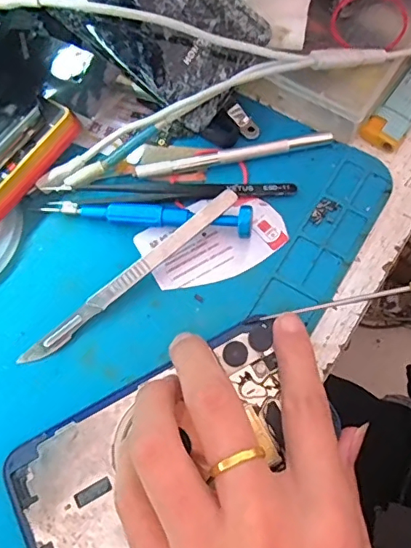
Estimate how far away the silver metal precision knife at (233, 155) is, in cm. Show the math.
Opposite edges: (133, 174), (333, 138)
Actual size across the line of sight ≈ 11.5 cm
Size in pixels = √((333 − 133)² + (174 − 138)²) = 203 px
Focal length ≈ 500 px
Distance = focal length × actual size / size in pixels = 500 × 11.5 / 203 = 28.3 cm
